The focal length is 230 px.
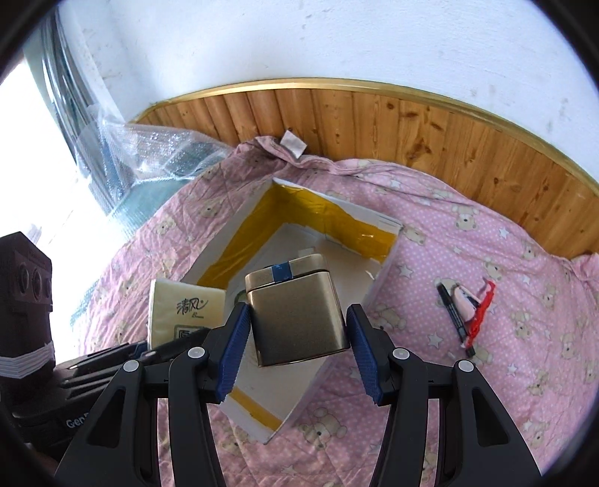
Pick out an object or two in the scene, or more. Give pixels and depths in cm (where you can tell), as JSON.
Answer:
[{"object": "quilt", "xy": [523, 337]}, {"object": "red clip", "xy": [483, 311], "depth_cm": 26.2}, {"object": "tissue pack", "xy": [182, 311], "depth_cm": 12.6}, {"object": "box", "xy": [389, 262], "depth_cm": 27.1}, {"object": "black pen", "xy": [455, 317], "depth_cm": 28.8}, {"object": "gold tin", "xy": [298, 317], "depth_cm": 10.7}]

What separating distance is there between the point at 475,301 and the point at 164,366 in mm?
402

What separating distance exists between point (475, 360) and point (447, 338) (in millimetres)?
67

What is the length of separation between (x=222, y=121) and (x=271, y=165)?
233 millimetres

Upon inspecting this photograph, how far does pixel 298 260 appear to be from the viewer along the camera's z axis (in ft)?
0.383

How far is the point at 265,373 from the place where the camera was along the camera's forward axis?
1.008ft

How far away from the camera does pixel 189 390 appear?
2.19 inches

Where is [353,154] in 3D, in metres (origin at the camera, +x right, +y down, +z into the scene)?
(0.123, -0.206, 0.466)

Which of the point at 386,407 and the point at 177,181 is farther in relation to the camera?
the point at 177,181

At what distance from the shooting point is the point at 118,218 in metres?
0.650

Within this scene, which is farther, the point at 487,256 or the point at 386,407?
the point at 487,256

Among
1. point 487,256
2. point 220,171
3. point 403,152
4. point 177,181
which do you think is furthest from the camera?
point 177,181

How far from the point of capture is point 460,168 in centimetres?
33.8

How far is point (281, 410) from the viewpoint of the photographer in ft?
0.882

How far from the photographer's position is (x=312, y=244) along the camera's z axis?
1.374 ft

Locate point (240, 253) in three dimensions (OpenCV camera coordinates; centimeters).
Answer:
(-9.5, 0.8, 37.6)

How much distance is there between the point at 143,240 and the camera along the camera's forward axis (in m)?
0.489

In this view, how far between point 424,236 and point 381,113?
24.1 centimetres
